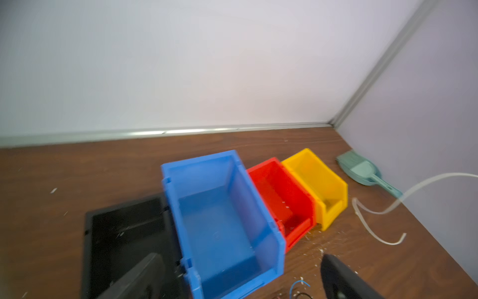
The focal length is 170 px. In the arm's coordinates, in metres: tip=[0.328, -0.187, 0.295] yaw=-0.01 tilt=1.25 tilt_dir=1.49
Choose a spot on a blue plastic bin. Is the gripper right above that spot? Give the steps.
Blue plastic bin: pixel (231, 239)
Spot straight below the gripper: below the picture
Error right in the picture ≈ 0.042 m
Error up in the picture ≈ 0.115 m
Picture right, in the arm's axes = (cos(yaw), sin(yaw)) = (cos(-0.01), sin(-0.01)) = (1.000, -0.010)
Picture up, in the arm's axes = (-sin(yaw), cos(yaw)) = (0.010, 1.000)
Move = error right × picture right + error up × picture up = 0.042 × (1.000, -0.010) + 0.115 × (0.010, 1.000) = (0.043, 0.115) m
Goal = tip + move = (0.328, -0.187) + (0.043, 0.115) = (0.371, -0.072) m
Distance to move = √(0.043² + 0.115²) = 0.123 m
Lined up (within 0.02 m)? 0.123 ≥ 0.02, so no
